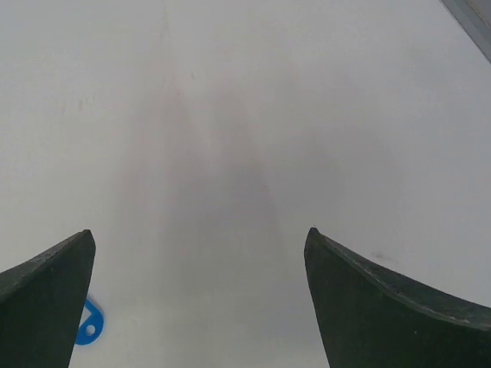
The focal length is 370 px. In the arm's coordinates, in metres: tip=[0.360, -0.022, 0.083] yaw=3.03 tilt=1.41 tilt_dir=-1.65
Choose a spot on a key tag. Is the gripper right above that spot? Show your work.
Key tag: pixel (89, 329)
Spot straight below the gripper: (218, 294)
Gap right in the picture ≈ -0.075 m
Gap up in the picture ≈ -0.019 m
Picture right, in the arm's axes = (cos(yaw), sin(yaw)) = (cos(3.03), sin(3.03)) = (-0.994, 0.111)
Picture up, in the arm's axes = (-sin(yaw), cos(yaw)) = (-0.111, -0.994)
Move = gap right * picture right + gap up * picture up = -0.075 * (-0.994, 0.111) + (-0.019) * (-0.111, -0.994) = (0.077, 0.011) m
Goal = tip + move = (0.360, -0.022) + (0.077, 0.011) = (0.437, -0.011) m
Length of the move = sqrt(0.077^2 + 0.011^2) = 0.078 m
Lined up (within 0.02 m)? 0.078 >= 0.02, so no
